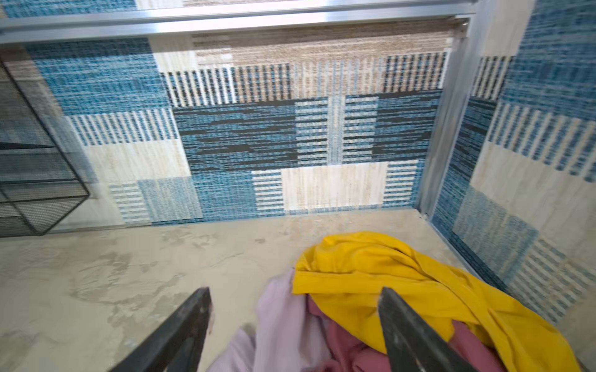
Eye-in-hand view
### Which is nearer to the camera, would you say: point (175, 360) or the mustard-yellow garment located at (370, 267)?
point (175, 360)

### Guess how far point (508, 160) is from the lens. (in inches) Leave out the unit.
13.4

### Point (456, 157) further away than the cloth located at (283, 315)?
Yes.

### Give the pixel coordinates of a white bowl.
No white bowl visible.

